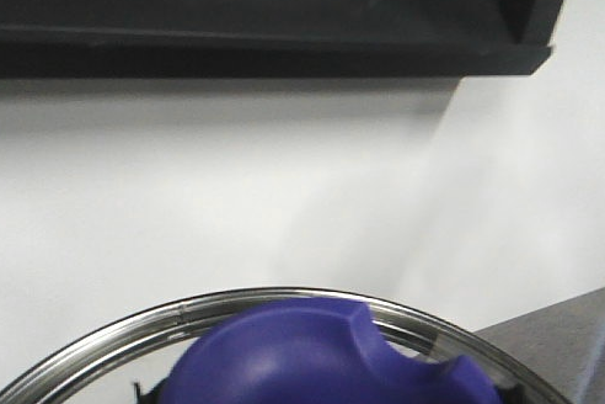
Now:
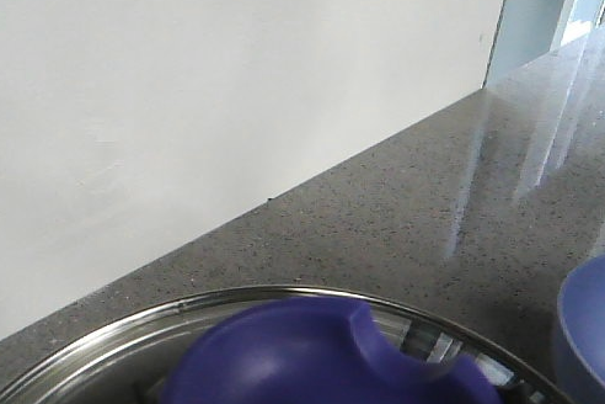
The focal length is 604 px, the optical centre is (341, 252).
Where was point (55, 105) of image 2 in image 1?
[306, 273]
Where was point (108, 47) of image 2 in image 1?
[344, 241]
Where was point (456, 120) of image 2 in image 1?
[585, 309]
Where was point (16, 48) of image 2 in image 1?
[296, 240]
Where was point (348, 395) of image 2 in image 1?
moved
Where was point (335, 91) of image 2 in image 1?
[484, 277]
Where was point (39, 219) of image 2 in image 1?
hidden
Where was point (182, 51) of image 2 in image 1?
[386, 244]
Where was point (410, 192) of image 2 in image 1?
[536, 366]
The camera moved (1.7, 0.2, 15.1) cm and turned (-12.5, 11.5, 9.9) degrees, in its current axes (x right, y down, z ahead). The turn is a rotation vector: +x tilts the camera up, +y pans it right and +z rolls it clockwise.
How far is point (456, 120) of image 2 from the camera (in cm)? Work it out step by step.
Same point in image 1: (585, 309)
Lens distortion: small
Without the rotation = (585, 309) rotated by (12.5, -11.5, -9.9) degrees = (449, 147)
Parallax in y = 147 − 120 = 27 px
Pixels from centre = 147 − 252 = -105 px
Depth = (focal length × move down − pixels from centre × move ahead) / parallax = (604 × 0.2 − (-105) × 15.1) / 27 = (120.8 − (-1585.5)) / 27 = 1706.3 / 27 = 63.2 cm
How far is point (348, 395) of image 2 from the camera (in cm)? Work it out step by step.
Same point in image 1: it moved, so can't triangulate
Depth by eye ≈ 10.1 cm
